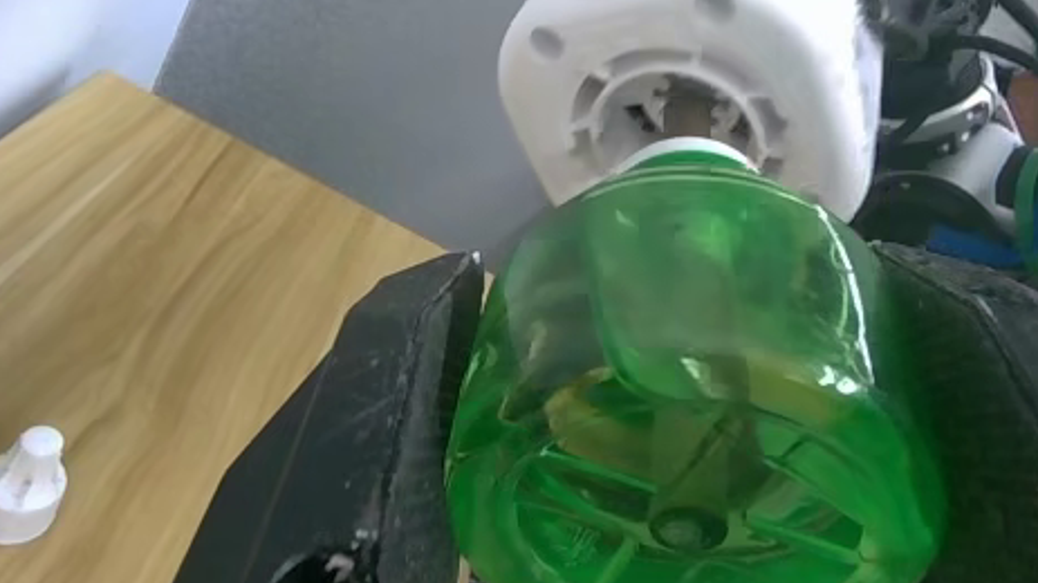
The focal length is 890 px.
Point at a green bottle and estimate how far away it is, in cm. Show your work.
Position in the image: (689, 478)
Edge pixels: (450, 475), (903, 356)
Span in the image = √((903 − 450)² + (475 − 356)²) = 468 px
Real span ≈ 4.1 cm
Distance from the camera = focal length × real span ÷ span in the image = 890 × 4.1 ÷ 468 = 7.8 cm
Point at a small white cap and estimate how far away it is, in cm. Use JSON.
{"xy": [16, 494], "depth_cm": 29.5}
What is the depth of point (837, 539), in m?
0.08
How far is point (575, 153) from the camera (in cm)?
13.5
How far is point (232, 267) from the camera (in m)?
0.47
